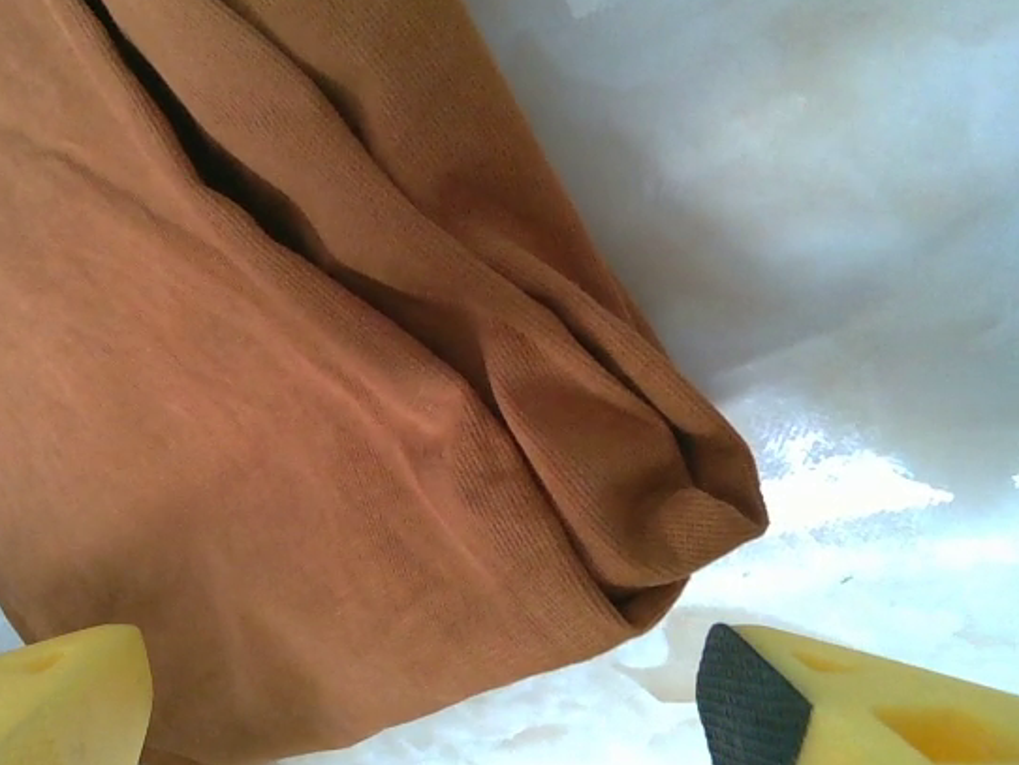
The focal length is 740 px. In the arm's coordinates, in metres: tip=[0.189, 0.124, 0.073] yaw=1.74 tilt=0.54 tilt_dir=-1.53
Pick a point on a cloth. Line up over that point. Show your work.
Cloth: pixel (234, 312)
Where the gripper would land: (538, 527)
Error right in the picture ~ -0.076 m
Error up in the picture ~ 0.022 m
Picture right, in the arm's axes = (cos(yaw), sin(yaw)) = (cos(1.74), sin(1.74)) = (-0.168, 0.986)
Picture up, in the arm's axes = (-sin(yaw), cos(yaw)) = (-0.986, -0.168)
Move = error right * picture right + error up * picture up = -0.076 * (-0.168, 0.986) + 0.022 * (-0.986, -0.168) = (-0.009, -0.079) m
Goal = tip + move = (0.189, 0.124) + (-0.009, -0.079) = (0.180, 0.045) m
Length of the move = sqrt((-0.009)**2 + (-0.079)**2) = 0.080 m
Lined up before the move (within 0.02 m)? 0.080 >= 0.02, so no
